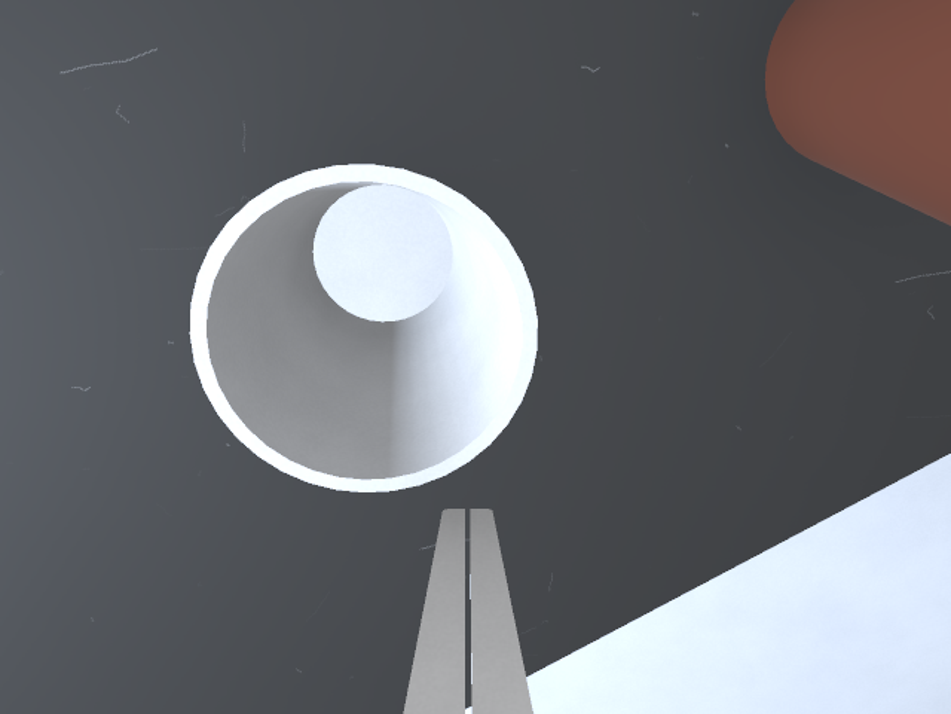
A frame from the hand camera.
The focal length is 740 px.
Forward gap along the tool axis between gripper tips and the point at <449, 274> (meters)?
about 0.077 meters
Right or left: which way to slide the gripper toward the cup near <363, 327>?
left
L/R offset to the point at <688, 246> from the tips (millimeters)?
67 millimeters to the right
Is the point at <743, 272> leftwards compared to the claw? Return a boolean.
false
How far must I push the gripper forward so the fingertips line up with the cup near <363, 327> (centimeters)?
about 6.8 centimeters
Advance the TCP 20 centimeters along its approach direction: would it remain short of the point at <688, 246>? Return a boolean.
false
